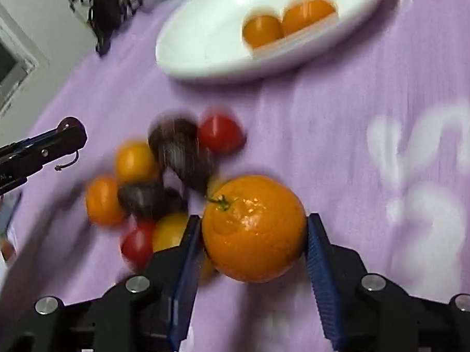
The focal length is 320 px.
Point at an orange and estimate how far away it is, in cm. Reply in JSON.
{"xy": [254, 226], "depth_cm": 10.3}
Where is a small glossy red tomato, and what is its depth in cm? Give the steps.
Location: (222, 135)
Endpoints: (204, 118), (236, 150)
Size in the image = sqrt((236 - 204)^2 + (150 - 118)^2) = 45 px
Real size ≈ 3.0 cm
Depth = focal length * real size / size in the image = 320 * 3.0 / 45 = 21.3 cm
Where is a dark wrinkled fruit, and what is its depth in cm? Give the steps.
Location: (193, 163)
Endpoints: (165, 142), (209, 178)
Size in the image = sqrt((209 - 165)^2 + (178 - 142)^2) = 57 px
Real size ≈ 3.5 cm
Depth = focal length * real size / size in the image = 320 * 3.5 / 57 = 19.6 cm
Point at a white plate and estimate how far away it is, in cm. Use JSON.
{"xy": [202, 44], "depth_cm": 33.4}
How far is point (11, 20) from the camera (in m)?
1.027
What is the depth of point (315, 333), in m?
0.121
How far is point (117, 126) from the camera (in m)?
0.318
